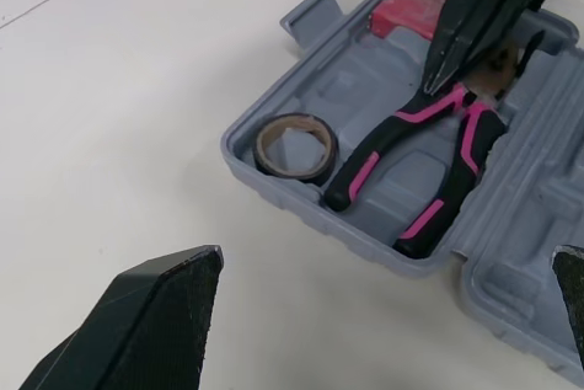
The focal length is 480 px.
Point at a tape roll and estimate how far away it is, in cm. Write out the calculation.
Position in the image: (304, 123)
Endpoints: (255, 137), (335, 154)
Span in pixels = sqrt((335 - 255)^2 + (154 - 137)^2) = 82 px
Actual span ≈ 4.1 cm
Distance from the camera = focal length * actual span / span in pixels = 480 * 4.1 / 82 = 24.0 cm
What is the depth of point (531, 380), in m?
0.195
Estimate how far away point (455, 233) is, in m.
0.215
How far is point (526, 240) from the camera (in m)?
0.220
